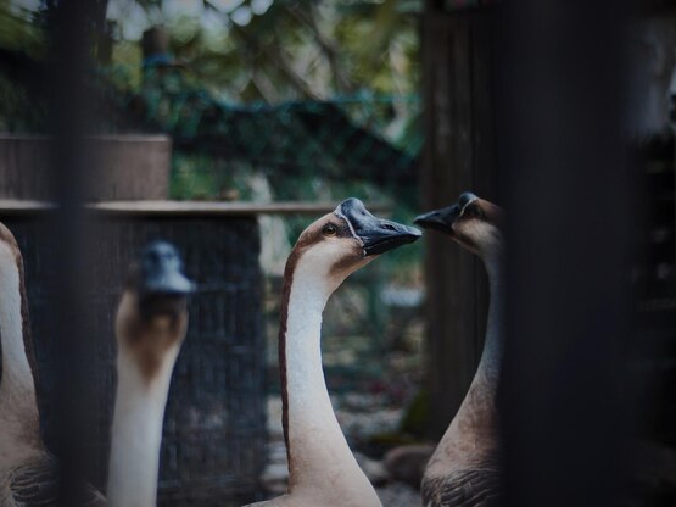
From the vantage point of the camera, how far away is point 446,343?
513 centimetres

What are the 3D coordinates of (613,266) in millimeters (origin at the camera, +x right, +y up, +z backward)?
(226, -10, -831)

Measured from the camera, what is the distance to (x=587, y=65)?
81 cm

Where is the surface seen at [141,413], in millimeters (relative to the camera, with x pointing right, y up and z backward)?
(-367, -300, -1894)

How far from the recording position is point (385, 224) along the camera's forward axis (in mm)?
2272

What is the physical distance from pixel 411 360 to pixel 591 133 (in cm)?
808

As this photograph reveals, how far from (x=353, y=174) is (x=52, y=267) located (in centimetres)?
610

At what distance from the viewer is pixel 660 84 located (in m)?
4.47

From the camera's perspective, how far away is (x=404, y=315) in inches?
373

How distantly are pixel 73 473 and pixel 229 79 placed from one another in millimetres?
9693

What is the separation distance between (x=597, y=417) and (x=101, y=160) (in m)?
0.63

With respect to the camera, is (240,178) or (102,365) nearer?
(102,365)

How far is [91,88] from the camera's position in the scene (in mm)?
1061

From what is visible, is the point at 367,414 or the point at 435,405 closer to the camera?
the point at 435,405

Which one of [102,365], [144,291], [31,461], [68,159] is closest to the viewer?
[68,159]

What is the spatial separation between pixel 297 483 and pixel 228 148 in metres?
4.60

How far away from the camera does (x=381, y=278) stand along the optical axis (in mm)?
8142

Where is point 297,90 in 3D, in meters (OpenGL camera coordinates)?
(-0.39, 1.59, -9.91)

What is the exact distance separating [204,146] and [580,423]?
5.74 metres

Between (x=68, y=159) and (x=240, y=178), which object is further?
(x=240, y=178)

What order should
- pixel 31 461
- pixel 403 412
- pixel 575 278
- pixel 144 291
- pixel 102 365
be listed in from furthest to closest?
pixel 403 412, pixel 102 365, pixel 31 461, pixel 144 291, pixel 575 278

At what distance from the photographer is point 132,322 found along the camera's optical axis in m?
1.85

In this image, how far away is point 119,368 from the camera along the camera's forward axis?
6.22 ft
